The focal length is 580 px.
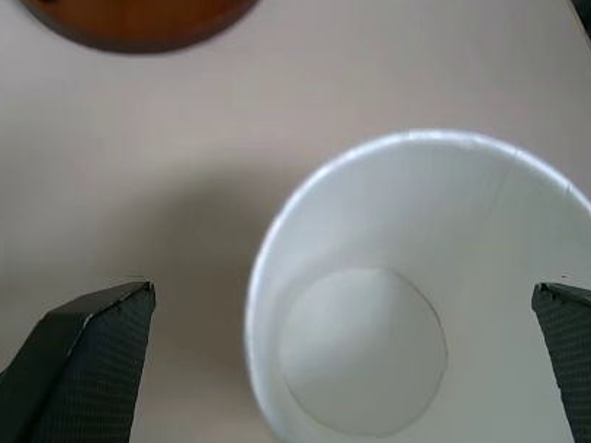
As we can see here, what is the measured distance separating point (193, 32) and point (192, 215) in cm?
6.7

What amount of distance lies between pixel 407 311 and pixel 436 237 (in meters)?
0.04

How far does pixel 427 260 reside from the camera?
17.5 cm

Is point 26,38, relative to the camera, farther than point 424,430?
Yes

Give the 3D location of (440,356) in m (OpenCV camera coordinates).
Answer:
(0.049, 0.046, 0.190)

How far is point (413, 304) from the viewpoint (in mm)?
195

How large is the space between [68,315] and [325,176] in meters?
0.06

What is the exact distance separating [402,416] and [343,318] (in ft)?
0.12

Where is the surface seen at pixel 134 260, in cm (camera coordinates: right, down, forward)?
(-5.3, 1.3, 18.8)

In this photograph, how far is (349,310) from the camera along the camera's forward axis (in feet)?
0.63

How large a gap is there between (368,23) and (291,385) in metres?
0.14

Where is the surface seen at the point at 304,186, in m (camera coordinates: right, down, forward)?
(0.002, -0.007, 0.115)

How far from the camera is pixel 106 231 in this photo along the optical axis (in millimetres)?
191

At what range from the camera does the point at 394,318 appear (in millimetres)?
193

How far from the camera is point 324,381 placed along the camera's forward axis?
0.604ft

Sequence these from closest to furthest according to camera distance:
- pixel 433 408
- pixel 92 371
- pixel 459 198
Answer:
pixel 92 371 < pixel 459 198 < pixel 433 408

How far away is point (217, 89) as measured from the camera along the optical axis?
211 millimetres

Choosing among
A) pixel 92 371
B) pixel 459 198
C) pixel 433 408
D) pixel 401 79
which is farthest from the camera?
pixel 401 79

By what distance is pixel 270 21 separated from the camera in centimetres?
22.0

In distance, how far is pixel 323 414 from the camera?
0.592ft

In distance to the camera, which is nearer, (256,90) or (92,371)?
(92,371)

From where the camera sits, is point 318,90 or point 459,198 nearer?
point 459,198

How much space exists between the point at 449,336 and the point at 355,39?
11.6 centimetres
